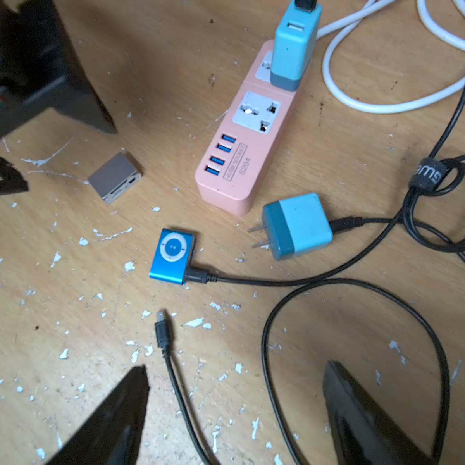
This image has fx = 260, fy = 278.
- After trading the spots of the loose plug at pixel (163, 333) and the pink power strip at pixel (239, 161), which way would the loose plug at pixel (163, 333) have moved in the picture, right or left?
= right
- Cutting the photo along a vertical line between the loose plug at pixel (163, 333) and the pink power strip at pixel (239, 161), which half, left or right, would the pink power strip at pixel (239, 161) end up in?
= right
